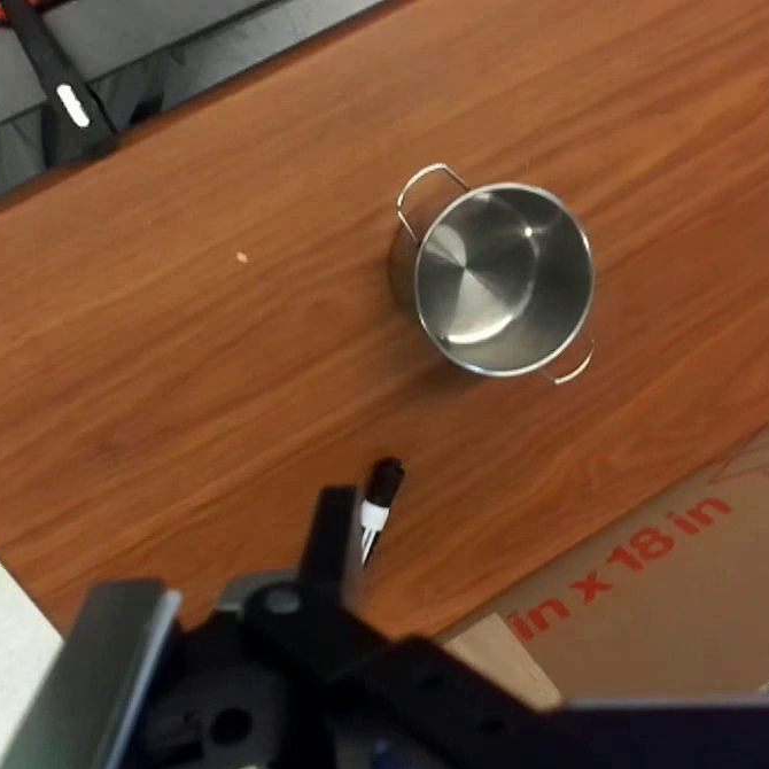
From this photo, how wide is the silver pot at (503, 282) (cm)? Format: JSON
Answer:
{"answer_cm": 9.6}
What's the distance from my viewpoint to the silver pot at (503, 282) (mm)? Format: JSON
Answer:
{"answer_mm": 464}
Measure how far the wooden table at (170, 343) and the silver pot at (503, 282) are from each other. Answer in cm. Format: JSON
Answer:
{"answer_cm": 17.9}
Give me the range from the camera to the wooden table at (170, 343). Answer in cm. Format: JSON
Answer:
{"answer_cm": 43.1}
